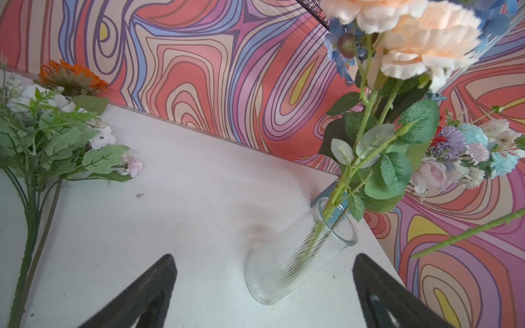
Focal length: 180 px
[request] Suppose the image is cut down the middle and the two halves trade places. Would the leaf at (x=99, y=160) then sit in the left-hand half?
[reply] no
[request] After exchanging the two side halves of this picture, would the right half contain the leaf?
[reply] yes
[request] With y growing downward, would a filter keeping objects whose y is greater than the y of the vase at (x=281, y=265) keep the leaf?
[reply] no
